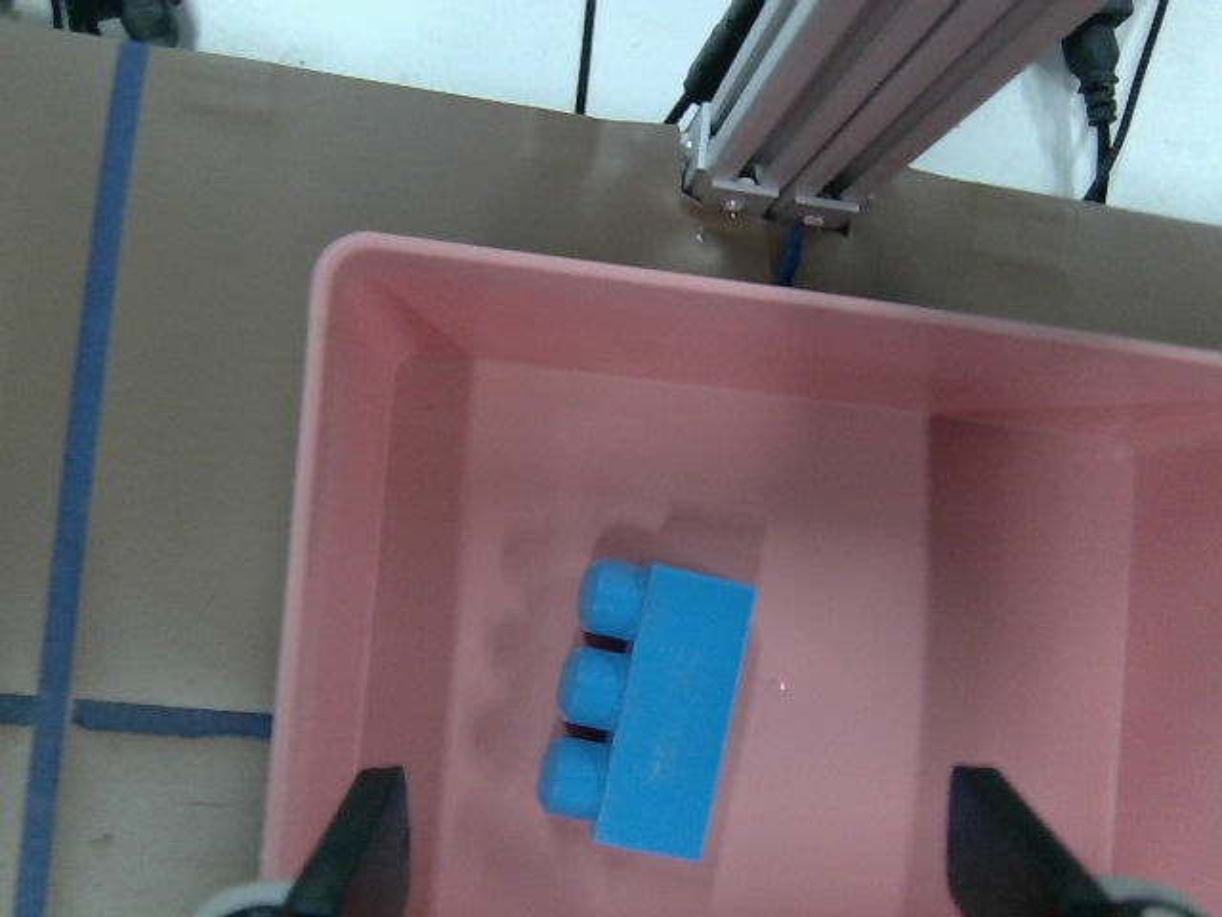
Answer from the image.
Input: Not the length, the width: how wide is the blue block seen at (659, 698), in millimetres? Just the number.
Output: 60
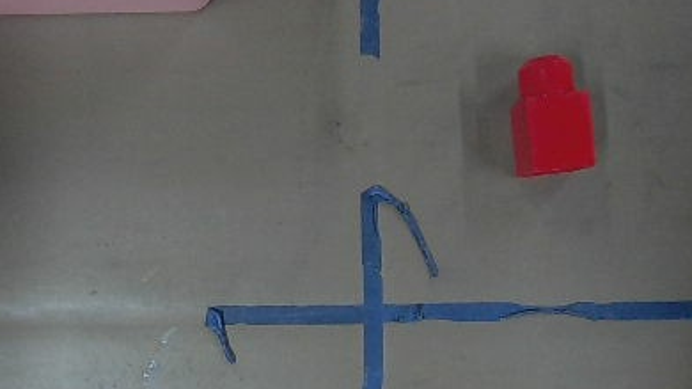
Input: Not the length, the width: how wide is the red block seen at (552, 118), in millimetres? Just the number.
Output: 37
